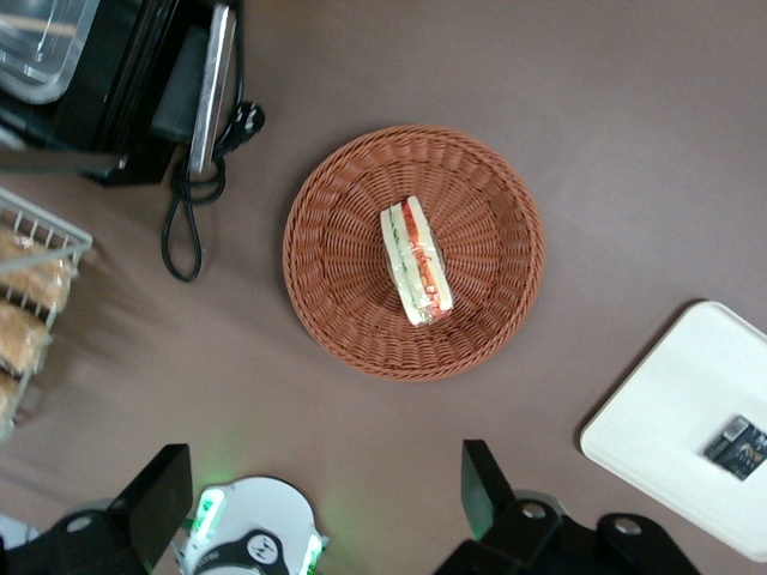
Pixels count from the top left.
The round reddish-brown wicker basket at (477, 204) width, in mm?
My estimate is 291 mm.

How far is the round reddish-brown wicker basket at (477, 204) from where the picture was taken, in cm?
Somewhere near 54.5 cm.

